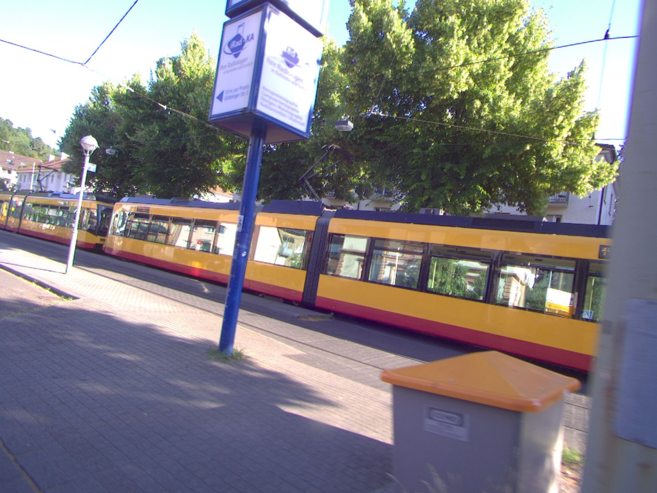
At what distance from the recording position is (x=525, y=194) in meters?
17.4

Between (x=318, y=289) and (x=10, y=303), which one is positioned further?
(x=318, y=289)

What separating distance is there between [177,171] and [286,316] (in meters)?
20.4

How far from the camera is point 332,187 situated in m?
24.7

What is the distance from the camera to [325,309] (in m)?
12.2

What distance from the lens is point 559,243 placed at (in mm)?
8704

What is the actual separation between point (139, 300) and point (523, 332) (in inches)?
345

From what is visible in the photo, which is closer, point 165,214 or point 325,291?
point 325,291

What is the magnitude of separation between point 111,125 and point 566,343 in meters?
35.5

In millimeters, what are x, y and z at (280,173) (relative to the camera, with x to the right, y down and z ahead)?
(-2529, -3687, 21832)

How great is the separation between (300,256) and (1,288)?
9559 mm

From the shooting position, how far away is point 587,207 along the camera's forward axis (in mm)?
22605

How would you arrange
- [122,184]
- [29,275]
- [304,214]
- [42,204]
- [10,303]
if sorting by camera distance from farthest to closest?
[122,184] > [42,204] > [304,214] > [29,275] > [10,303]

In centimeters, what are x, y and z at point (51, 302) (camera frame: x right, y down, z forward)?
(-543, 108, 829)

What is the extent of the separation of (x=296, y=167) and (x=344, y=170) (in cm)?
406

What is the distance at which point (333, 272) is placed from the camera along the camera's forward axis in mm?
12600

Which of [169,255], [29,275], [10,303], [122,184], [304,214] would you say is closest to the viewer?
[10,303]

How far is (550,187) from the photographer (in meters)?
14.6

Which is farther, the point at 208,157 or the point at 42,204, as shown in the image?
the point at 42,204

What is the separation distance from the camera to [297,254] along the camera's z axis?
54.3ft

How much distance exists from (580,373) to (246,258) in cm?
844

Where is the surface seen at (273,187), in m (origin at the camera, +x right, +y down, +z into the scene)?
(-2.87, -2.97, 21.58)

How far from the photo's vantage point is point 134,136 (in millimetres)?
30327
